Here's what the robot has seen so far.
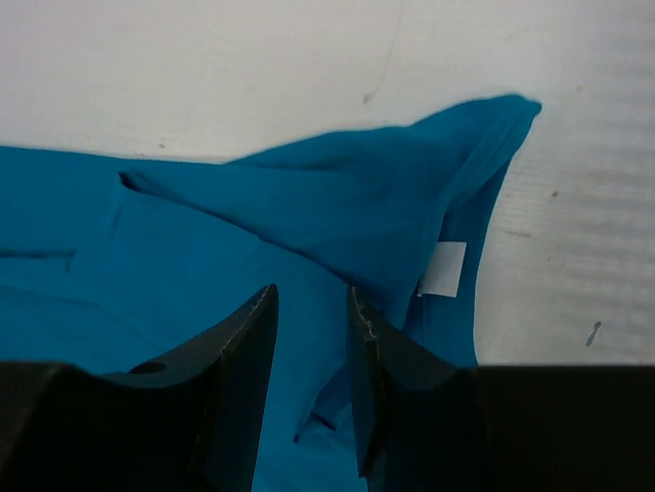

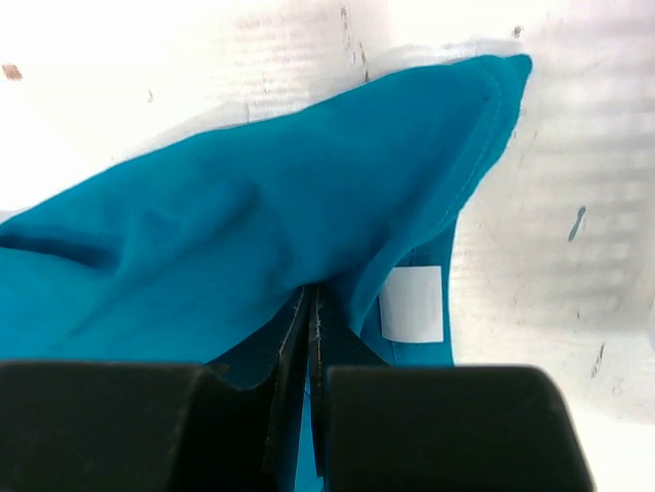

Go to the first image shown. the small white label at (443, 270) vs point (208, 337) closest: Point (208, 337)
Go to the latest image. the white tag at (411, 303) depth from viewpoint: 5.6 inches
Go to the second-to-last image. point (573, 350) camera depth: 7.1 inches
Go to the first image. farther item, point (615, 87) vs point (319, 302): Point (319, 302)
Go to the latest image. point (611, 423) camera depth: 6.5 inches
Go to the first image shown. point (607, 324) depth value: 6.9 inches
